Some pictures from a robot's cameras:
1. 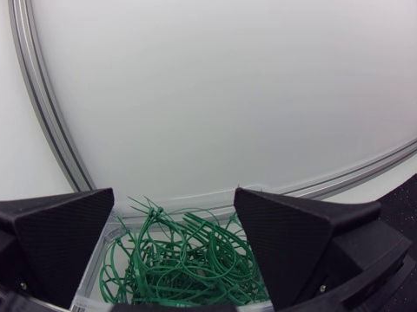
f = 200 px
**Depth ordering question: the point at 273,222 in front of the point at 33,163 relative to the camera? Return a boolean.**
True

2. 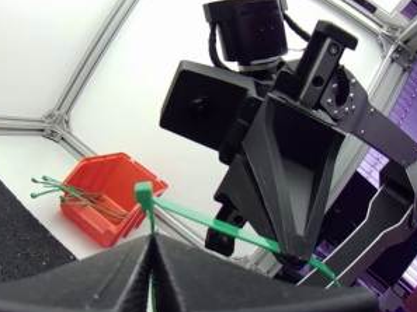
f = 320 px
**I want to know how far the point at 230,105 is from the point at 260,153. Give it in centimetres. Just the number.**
5.8

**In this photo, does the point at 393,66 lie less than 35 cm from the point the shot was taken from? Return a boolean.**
False

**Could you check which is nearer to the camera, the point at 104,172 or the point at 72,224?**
point at 72,224

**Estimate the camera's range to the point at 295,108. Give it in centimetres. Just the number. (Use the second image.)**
15.8

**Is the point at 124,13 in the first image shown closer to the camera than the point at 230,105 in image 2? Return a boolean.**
False

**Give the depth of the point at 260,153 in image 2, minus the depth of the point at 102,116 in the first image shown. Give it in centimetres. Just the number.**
-20.5

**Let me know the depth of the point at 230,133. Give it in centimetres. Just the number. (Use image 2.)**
19.1

